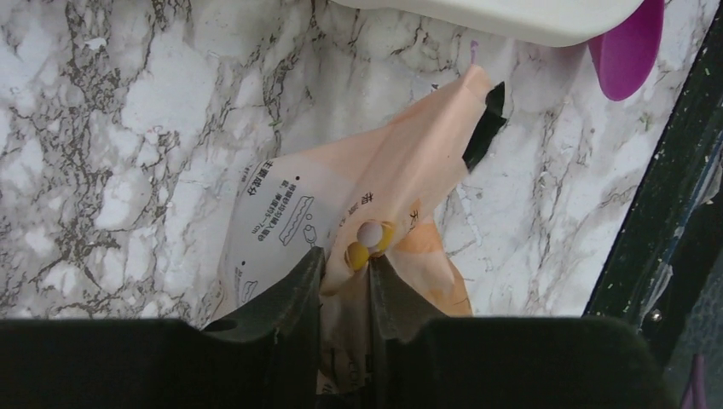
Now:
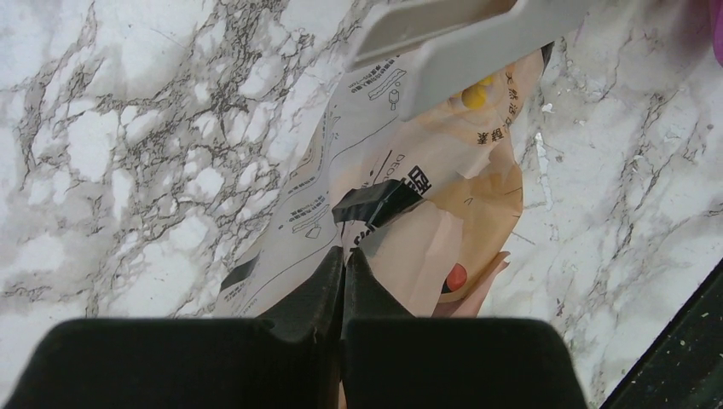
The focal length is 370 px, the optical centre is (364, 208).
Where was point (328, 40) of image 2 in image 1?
[198, 133]
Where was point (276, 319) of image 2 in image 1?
on the gripper
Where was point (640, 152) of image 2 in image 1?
[544, 168]
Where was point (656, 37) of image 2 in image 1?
[539, 57]
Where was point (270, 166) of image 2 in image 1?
[174, 300]
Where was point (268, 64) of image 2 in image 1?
[127, 181]
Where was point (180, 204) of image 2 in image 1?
hidden
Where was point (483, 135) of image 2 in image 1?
hidden
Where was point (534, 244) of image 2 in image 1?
[473, 280]
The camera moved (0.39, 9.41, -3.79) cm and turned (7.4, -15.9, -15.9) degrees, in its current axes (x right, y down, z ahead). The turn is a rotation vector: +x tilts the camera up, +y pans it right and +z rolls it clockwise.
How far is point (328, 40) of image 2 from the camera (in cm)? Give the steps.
Same point in image 1: (198, 133)
Lens distortion: small
Without the rotation = (198, 133) rotated by (-7.4, 15.9, 15.9) degrees = (329, 160)
Parallax in y = 160 - 40 = 120 px
Pixels from centre = 160 - 208 = -48 px
Depth = (focal length × move down - pixels from centre × move ahead) / parallax = (370 × 9.41 - (-48) × (-3.79)) / 120 = (3481.7 - 181.92) / 120 = 3299.78 / 120 = 27.5 cm
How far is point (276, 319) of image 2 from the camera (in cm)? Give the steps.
Same point in image 1: it moves with the camera, so can't triangulate
Estimated depth ≈ 7.8 cm
